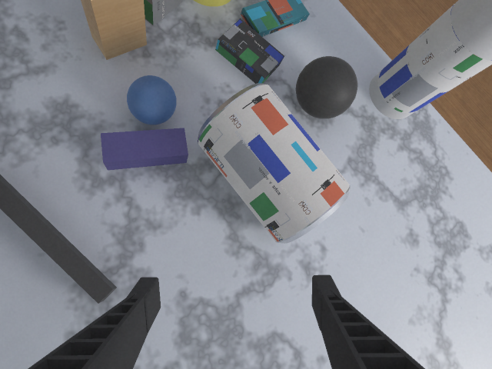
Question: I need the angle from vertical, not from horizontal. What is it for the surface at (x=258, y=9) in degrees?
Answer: 90°

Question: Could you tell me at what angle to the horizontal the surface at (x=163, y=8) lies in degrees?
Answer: 90°

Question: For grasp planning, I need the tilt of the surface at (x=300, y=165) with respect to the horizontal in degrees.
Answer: 3°

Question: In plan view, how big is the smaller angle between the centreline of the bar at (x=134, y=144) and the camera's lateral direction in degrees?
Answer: 10°

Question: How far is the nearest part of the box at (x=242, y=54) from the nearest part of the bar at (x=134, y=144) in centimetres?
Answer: 9 centimetres

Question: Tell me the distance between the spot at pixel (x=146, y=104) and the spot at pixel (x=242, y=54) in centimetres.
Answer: 11 centimetres

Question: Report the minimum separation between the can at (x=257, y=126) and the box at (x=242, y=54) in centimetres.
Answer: 3 centimetres

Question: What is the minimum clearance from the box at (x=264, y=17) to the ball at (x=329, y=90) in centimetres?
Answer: 6 centimetres

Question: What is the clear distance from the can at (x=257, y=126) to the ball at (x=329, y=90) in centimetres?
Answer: 3 centimetres

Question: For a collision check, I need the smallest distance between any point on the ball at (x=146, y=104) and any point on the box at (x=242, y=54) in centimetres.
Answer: 7 centimetres

